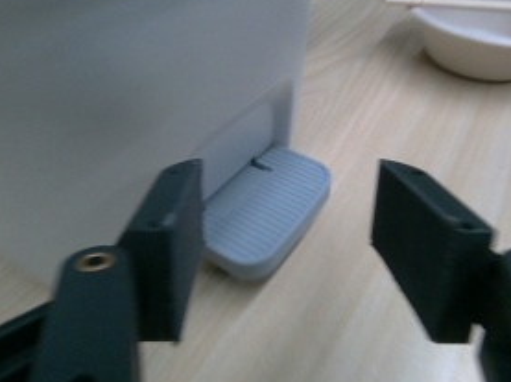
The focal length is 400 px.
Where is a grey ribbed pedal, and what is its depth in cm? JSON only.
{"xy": [264, 205], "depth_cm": 17.7}
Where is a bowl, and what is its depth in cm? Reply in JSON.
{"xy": [491, 47], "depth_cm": 25.5}
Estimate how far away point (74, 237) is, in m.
0.141
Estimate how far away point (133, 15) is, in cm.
11.5
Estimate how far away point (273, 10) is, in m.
0.158
